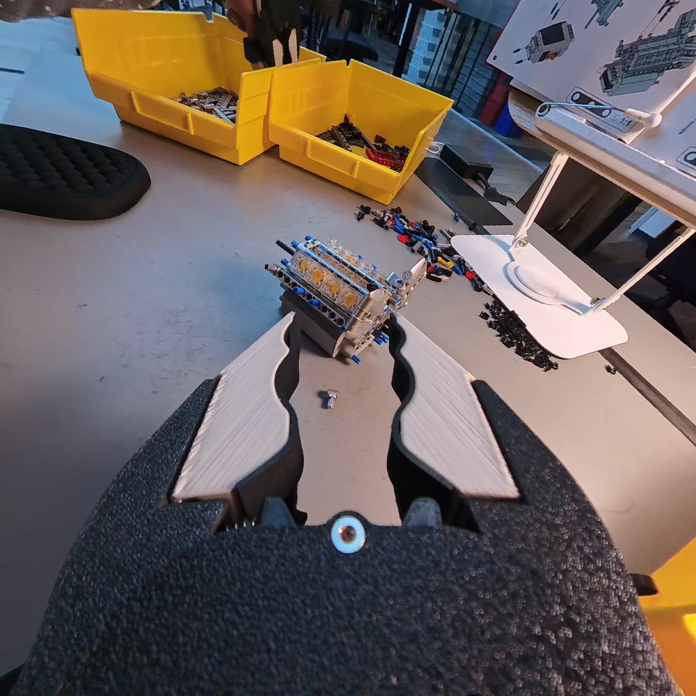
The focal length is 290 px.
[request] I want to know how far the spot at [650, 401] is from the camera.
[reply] approx. 0.31 metres
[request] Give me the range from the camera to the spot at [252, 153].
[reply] approx. 0.43 metres
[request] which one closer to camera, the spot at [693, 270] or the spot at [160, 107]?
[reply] the spot at [160, 107]
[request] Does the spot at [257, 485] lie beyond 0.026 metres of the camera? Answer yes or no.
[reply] yes
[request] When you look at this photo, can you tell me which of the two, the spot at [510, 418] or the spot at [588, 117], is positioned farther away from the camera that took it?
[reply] the spot at [588, 117]
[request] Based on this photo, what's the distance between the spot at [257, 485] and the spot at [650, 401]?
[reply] approx. 0.43 metres
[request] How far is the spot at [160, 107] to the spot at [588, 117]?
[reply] approx. 0.48 metres
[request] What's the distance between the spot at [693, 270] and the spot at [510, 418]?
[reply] approx. 2.05 metres
